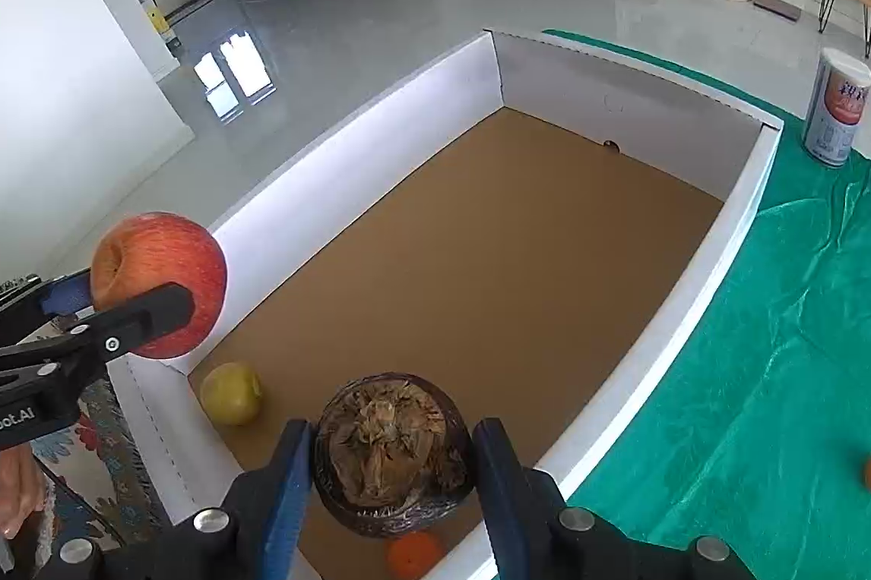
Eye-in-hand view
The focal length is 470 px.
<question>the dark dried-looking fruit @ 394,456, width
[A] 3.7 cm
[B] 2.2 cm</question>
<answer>[A]</answer>
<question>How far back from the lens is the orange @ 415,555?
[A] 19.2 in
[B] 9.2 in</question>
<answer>[B]</answer>
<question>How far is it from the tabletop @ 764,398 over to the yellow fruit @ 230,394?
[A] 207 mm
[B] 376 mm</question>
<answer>[B]</answer>
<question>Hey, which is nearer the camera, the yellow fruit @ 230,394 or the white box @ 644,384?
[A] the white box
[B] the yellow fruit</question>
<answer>[A]</answer>
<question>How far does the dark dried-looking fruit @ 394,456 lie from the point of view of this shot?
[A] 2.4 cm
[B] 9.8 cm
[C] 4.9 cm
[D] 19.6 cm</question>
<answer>[B]</answer>
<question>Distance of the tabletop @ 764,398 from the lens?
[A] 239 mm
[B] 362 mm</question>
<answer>[A]</answer>
